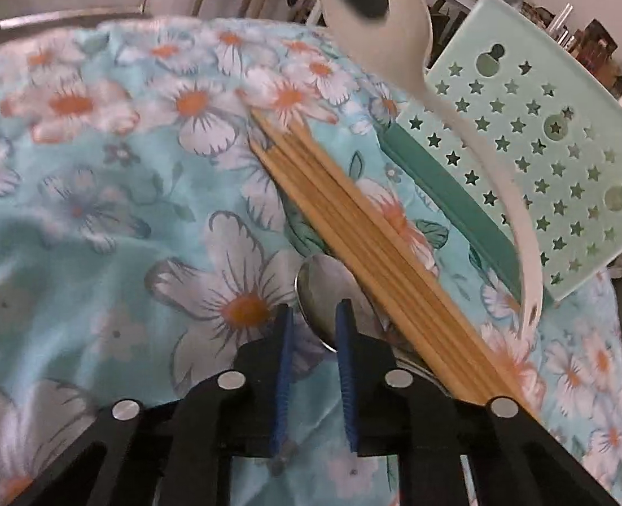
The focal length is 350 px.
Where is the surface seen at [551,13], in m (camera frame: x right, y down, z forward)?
(1.443, -1.390, 1.316)

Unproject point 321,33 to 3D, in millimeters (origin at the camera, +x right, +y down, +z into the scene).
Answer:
(13, -264, 361)

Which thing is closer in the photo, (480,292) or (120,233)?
(120,233)

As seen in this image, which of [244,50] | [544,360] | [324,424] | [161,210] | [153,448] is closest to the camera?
[153,448]

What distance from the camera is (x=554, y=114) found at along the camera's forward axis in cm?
15.8

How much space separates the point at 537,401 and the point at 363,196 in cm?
15.4

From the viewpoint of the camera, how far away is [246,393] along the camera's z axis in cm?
7.6

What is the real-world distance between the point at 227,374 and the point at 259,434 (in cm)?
1.9

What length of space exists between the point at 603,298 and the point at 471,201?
232mm

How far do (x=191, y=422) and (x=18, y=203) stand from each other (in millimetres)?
104

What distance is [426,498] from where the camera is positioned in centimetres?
4.7

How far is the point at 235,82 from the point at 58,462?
21.0 cm

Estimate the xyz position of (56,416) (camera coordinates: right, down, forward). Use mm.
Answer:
(-68, 46, 67)

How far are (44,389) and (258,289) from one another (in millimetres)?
81

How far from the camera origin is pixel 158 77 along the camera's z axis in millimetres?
167

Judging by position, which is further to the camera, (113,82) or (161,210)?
(113,82)

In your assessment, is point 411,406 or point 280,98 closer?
point 411,406

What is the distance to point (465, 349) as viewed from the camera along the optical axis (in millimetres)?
150

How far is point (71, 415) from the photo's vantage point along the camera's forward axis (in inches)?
2.74

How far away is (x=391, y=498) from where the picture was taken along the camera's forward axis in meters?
0.096

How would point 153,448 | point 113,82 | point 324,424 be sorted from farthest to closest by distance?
point 113,82 > point 324,424 > point 153,448

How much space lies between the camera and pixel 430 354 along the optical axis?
0.136 m

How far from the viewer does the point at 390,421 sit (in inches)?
2.79
